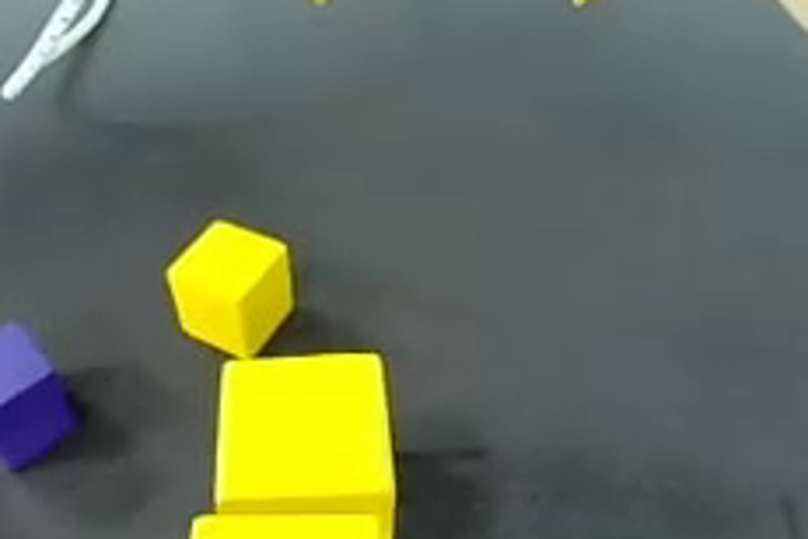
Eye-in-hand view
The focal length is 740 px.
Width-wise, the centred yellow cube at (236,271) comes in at 4.2cm.
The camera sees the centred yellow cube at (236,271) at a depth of 24.2cm.
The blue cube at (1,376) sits 21.6cm from the camera.
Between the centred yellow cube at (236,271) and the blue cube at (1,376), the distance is 8.3cm.
